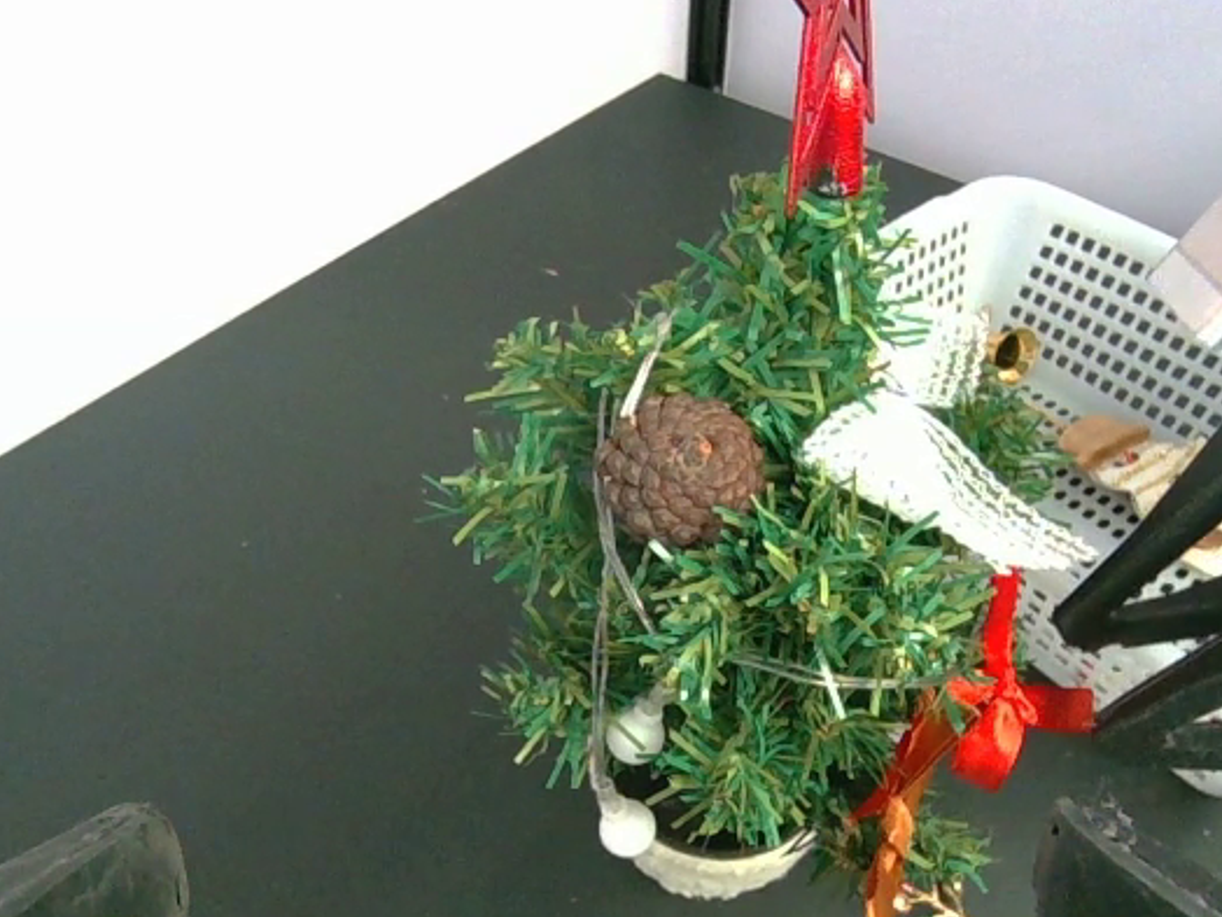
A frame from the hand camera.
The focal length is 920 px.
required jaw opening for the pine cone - 3.8 cm
